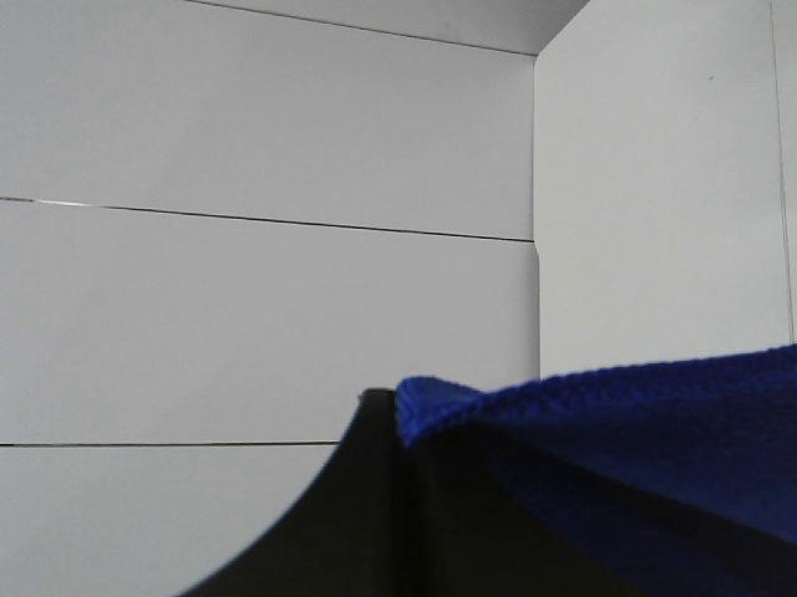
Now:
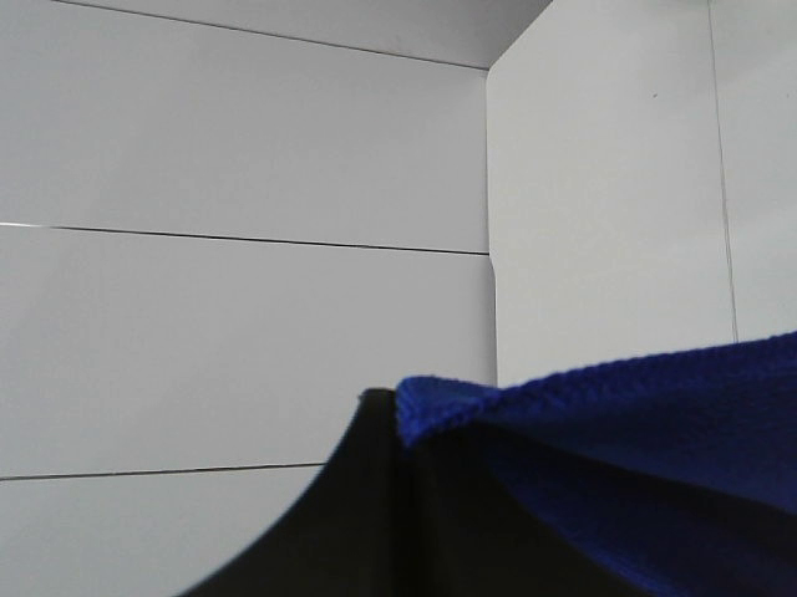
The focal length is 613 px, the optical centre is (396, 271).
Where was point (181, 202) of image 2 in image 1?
[233, 185]
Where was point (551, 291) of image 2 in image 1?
[597, 278]
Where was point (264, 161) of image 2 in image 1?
[313, 146]
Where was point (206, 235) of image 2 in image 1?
[256, 218]
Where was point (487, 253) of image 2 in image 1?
[532, 240]
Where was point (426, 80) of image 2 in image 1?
[474, 66]
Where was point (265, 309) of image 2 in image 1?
[312, 290]
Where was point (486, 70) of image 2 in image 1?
[534, 56]
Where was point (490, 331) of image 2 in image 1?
[533, 318]
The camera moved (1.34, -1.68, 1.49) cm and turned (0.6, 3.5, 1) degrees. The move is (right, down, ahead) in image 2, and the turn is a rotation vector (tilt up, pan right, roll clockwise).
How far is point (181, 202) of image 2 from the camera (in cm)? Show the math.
In image 1: (233, 185)
Lens distortion: small
Without the rotation = (233, 185) rotated by (-0.6, -3.5, -1) degrees = (191, 193)
Parallax in x = 191 - 181 = 10 px
Pixels from centre = 191 - 396 = -205 px
Depth = (focal length * move right - pixels from centre * move ahead) / parallax = (613 * 1.34 - (-205) * 1.49) / 10 = (821.42 - (-305.45)) / 10 = 1126.87 / 10 = 112.7 cm
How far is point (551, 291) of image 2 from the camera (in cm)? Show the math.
In image 1: (597, 278)
Lens distortion: small
Without the rotation = (597, 278) rotated by (-0.6, -3.5, -1) degrees = (556, 281)
Parallax in y = 281 - 291 = -10 px
Pixels from centre = 281 - 271 = 10 px
Depth = (focal length * move down - pixels from centre * move ahead) / parallax = (613 * (-1.68) - 10 * 1.49) / (-10) = (-1029.84 - 14.9) / (-10) = -1044.74 / (-10) = 104.5 cm
